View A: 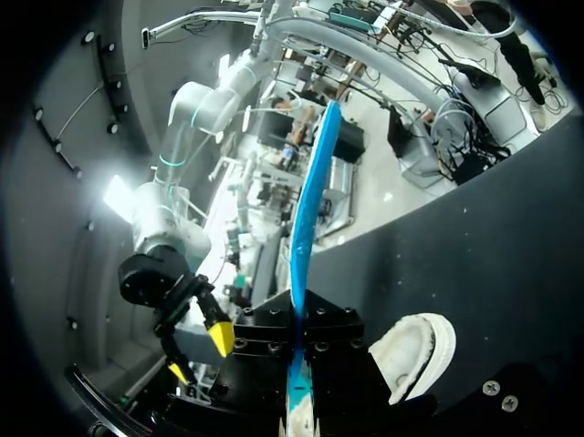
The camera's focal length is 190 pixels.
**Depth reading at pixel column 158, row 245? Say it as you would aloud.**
twenty-two centimetres

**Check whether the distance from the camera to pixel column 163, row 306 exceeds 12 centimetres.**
yes

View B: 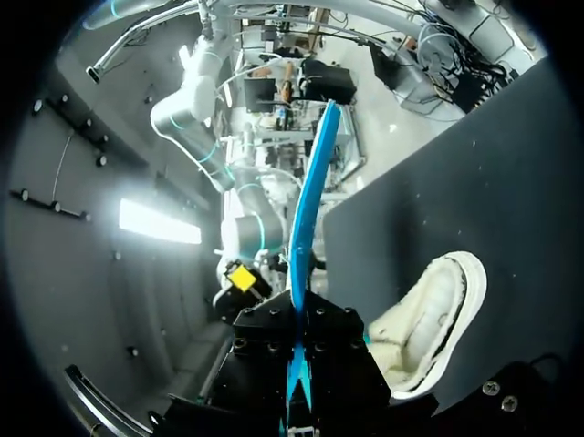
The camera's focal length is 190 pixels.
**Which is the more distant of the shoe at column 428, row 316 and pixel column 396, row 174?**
pixel column 396, row 174

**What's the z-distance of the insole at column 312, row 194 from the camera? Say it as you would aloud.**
nine centimetres

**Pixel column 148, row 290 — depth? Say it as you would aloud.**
two hundred forty-one centimetres

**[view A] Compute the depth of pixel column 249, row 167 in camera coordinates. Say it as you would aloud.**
one hundred eighty-seven centimetres

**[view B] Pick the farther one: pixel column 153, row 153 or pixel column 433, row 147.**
pixel column 153, row 153

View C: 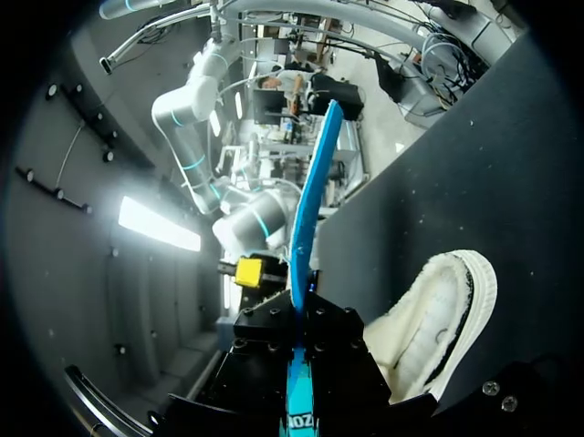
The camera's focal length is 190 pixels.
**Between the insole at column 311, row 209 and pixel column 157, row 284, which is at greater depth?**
pixel column 157, row 284

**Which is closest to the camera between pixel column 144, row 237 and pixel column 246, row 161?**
pixel column 246, row 161

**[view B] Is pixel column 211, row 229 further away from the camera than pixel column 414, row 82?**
yes

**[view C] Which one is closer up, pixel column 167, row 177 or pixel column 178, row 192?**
pixel column 167, row 177

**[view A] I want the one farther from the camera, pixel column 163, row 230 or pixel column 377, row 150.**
pixel column 377, row 150

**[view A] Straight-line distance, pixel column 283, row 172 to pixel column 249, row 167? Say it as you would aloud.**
forty-six centimetres

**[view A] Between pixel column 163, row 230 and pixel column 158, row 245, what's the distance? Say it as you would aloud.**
three centimetres

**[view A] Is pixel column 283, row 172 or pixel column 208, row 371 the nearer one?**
pixel column 283, row 172

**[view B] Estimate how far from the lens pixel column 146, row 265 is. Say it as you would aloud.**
two hundred forty-six centimetres

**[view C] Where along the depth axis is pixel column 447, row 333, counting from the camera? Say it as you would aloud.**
ten centimetres

